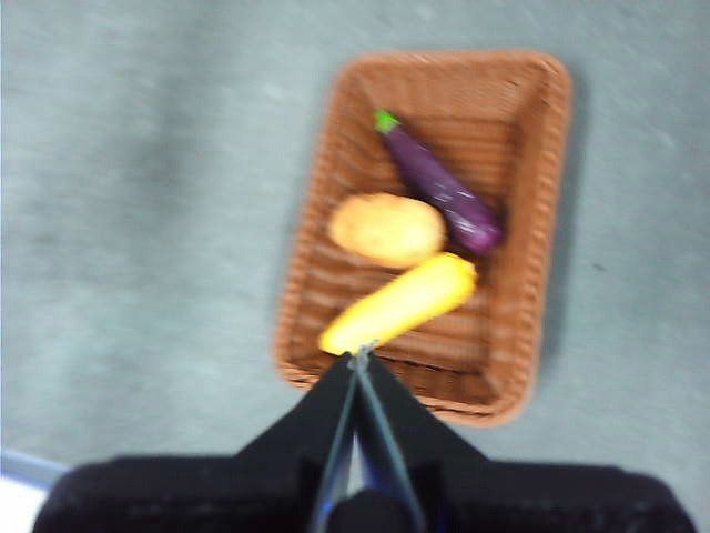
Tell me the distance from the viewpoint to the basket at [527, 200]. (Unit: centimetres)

38.8 cm.

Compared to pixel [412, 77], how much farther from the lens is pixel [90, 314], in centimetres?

8.0 cm.

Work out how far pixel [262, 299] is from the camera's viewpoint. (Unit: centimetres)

47.0 cm.

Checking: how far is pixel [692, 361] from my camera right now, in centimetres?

37.2 cm.

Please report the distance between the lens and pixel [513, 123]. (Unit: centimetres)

44.3 cm.

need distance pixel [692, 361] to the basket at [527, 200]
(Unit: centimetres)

16.9 cm.

